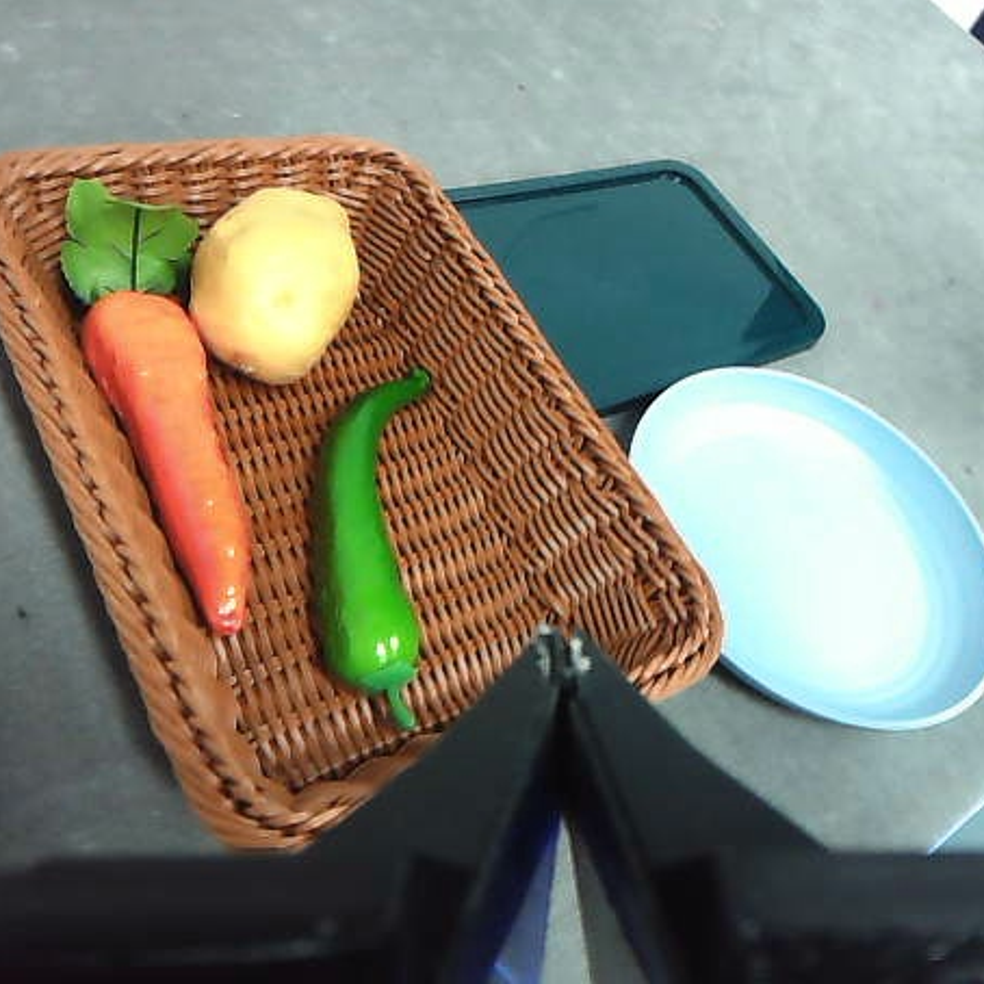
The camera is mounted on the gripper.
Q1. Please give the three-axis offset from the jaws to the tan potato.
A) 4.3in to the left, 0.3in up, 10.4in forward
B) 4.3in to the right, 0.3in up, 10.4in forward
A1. A) 4.3in to the left, 0.3in up, 10.4in forward

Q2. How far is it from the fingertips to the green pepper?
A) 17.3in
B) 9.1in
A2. B) 9.1in

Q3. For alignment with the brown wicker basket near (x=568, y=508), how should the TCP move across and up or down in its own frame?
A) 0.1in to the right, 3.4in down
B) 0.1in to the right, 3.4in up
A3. A) 0.1in to the right, 3.4in down

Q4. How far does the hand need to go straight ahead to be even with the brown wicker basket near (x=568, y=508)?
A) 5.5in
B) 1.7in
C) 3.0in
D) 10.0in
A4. D) 10.0in

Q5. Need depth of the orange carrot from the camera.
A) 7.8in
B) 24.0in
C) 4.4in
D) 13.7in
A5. D) 13.7in

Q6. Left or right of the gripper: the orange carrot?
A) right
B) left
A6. B) left

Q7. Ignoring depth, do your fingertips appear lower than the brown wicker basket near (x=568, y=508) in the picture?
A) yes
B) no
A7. A) yes

